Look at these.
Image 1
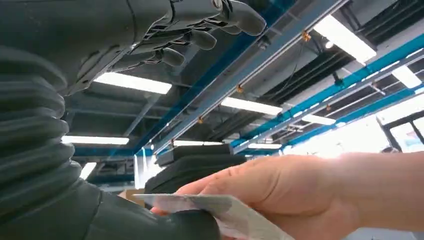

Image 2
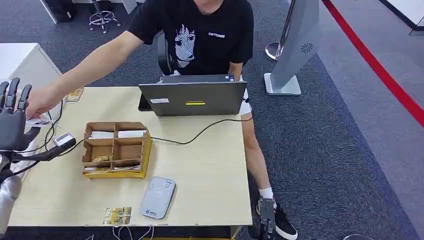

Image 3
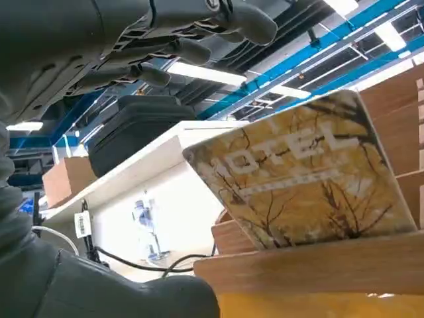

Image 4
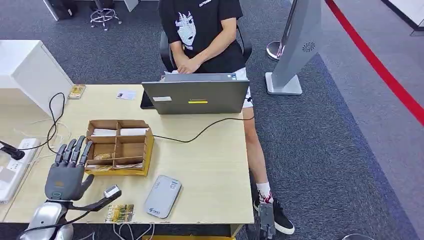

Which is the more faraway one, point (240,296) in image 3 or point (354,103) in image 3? point (240,296) in image 3
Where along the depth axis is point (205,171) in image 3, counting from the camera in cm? about 10 cm
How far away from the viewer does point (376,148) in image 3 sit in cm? about 7 cm
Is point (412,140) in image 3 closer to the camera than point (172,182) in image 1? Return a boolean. true
